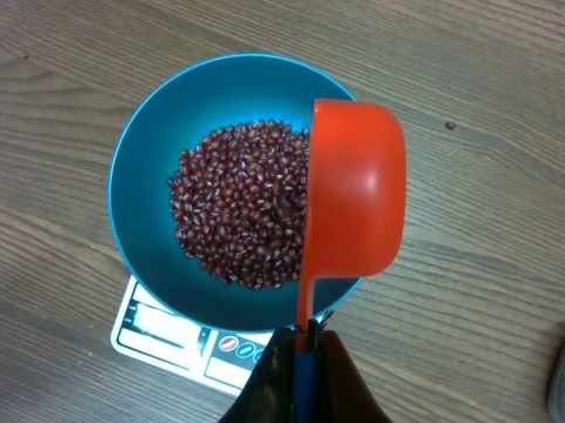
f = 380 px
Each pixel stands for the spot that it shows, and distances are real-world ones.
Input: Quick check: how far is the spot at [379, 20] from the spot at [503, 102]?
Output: 0.134 meters
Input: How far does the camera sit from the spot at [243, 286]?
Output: 0.276 meters
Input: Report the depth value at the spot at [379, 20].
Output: 0.338 meters
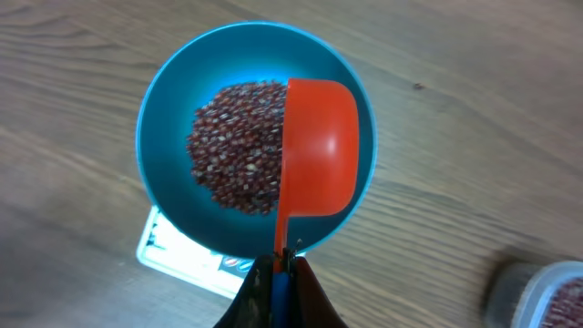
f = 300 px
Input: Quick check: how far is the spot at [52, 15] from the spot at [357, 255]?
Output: 0.402 meters
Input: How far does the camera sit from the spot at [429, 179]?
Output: 0.314 meters
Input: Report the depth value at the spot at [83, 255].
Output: 0.299 meters
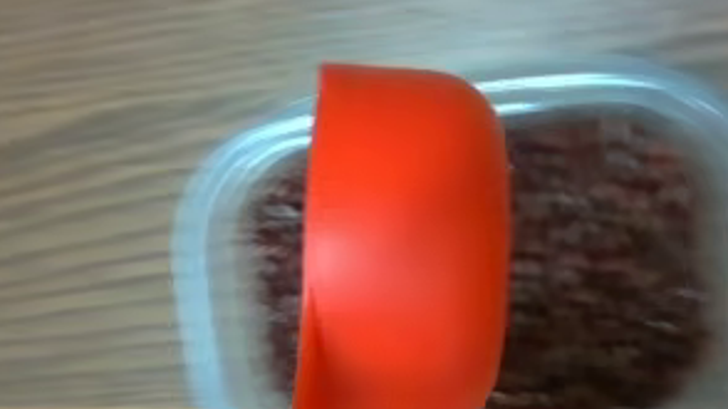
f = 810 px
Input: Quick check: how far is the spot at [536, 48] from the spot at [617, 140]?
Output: 0.055 meters
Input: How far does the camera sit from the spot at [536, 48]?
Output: 0.277 meters
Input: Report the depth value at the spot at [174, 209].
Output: 0.308 meters
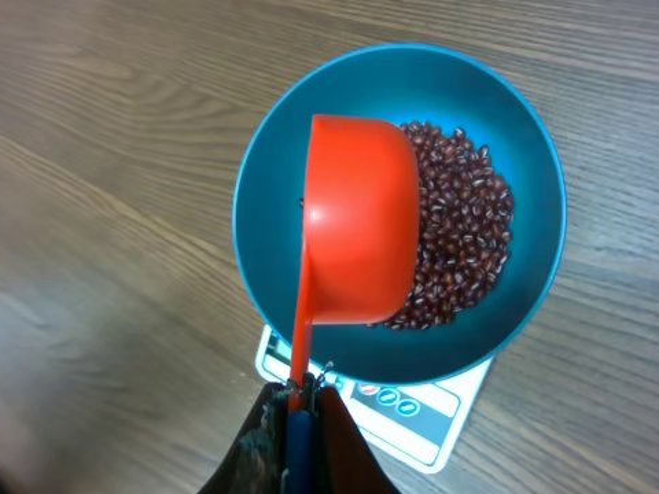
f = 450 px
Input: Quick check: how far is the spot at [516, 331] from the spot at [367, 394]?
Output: 0.142 meters
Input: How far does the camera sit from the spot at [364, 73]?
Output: 0.237 meters
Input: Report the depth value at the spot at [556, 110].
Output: 0.282 meters
